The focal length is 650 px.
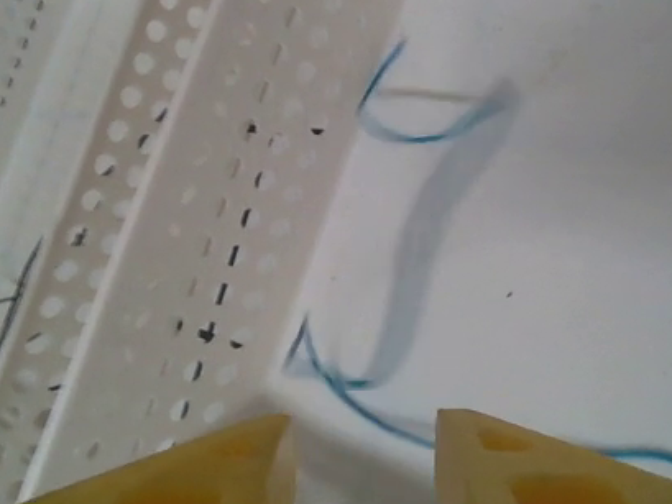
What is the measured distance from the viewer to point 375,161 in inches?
10.24

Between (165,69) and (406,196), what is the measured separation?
4.38 inches

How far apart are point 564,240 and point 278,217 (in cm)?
10.8

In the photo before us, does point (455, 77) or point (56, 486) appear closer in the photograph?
point (56, 486)

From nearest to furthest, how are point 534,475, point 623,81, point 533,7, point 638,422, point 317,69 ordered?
point 534,475 → point 638,422 → point 623,81 → point 533,7 → point 317,69

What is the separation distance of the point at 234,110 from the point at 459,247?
9.3cm

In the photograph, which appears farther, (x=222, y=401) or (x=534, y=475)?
(x=222, y=401)

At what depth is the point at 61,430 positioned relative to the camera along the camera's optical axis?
210mm

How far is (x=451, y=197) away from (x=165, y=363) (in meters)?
0.118

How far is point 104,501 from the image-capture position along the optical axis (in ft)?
0.229

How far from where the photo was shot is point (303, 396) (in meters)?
0.254

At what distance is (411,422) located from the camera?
225mm

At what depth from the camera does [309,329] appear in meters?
0.259

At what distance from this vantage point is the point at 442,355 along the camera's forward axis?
22.3cm

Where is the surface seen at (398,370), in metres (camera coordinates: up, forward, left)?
(-0.041, 0.233, -0.022)

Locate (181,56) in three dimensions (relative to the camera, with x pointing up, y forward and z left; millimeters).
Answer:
(82, 269, 65)

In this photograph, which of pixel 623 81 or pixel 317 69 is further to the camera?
pixel 317 69

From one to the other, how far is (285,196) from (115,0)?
0.251 m

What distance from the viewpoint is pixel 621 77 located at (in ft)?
0.673

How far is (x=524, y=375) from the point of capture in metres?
0.205

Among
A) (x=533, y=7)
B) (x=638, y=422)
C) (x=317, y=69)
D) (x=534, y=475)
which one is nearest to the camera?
(x=534, y=475)

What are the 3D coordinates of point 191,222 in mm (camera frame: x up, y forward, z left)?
(11, 226, 50)

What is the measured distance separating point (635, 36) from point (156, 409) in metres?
0.207
